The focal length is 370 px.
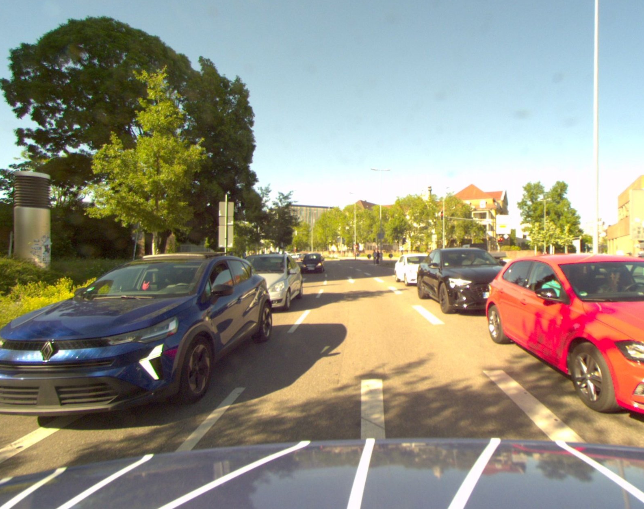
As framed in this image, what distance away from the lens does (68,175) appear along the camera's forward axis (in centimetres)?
3204

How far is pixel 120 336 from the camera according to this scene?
3672 mm

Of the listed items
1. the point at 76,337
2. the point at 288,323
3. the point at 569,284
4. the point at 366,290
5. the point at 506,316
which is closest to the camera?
the point at 76,337

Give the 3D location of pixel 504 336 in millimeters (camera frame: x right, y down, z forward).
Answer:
(2707, 1208, 5135)

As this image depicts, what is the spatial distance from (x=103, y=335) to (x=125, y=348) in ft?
1.17

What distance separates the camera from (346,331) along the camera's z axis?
7.93m

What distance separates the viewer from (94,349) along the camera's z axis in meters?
3.50

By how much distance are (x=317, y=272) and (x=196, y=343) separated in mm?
26900

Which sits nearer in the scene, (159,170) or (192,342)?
(192,342)

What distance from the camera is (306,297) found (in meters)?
14.3

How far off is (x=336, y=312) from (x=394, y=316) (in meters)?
1.91

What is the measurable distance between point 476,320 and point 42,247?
48.9ft

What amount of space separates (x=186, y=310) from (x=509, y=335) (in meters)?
4.21

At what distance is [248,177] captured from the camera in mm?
32386

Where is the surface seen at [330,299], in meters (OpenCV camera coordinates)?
(0.41, 1.64, 13.42)

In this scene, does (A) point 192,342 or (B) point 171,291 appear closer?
(A) point 192,342

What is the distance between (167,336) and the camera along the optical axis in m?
3.81

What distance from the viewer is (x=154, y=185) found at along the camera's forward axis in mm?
9379

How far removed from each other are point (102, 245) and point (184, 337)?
38931 millimetres

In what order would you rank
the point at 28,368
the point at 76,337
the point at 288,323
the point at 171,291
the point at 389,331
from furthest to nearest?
the point at 288,323 → the point at 389,331 → the point at 171,291 → the point at 76,337 → the point at 28,368

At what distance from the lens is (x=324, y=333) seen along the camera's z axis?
26.0 ft

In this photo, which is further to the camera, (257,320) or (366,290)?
(366,290)

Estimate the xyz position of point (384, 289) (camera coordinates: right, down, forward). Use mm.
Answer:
(2900, 1558, 16232)
